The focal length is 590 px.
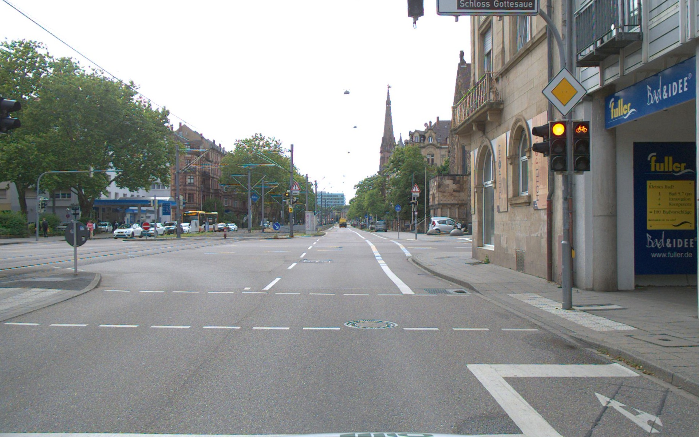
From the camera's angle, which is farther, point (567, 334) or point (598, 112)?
point (598, 112)

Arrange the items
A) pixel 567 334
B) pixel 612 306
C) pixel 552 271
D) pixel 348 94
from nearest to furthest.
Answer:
pixel 567 334 < pixel 612 306 < pixel 552 271 < pixel 348 94

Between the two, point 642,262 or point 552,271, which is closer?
point 642,262

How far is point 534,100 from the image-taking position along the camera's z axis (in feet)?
48.5

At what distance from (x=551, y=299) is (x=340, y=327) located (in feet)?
16.3

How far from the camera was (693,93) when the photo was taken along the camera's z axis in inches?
360

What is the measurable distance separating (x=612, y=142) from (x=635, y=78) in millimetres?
1463

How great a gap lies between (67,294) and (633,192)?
11515 millimetres

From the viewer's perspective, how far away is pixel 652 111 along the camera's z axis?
10338 mm

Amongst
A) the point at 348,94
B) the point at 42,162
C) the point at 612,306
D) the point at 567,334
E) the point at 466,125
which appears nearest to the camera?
the point at 567,334

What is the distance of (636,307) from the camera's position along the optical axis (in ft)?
32.7

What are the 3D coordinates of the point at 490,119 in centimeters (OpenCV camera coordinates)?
(413, -278, 1797)

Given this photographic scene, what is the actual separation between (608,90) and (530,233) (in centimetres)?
435

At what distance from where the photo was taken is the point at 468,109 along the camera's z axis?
20.3 meters

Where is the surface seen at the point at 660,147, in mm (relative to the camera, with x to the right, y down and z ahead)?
(6433, -1349, 12368)

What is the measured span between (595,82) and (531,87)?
10.7ft

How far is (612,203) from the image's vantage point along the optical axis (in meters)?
12.1

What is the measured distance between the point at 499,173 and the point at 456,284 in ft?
16.4

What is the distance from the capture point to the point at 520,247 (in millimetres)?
16108

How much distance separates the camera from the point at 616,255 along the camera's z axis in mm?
12087

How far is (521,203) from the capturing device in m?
16.0

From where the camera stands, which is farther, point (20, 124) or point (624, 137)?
point (624, 137)

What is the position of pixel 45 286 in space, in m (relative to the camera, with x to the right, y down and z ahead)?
(-6.25, 1.38, 11.86)
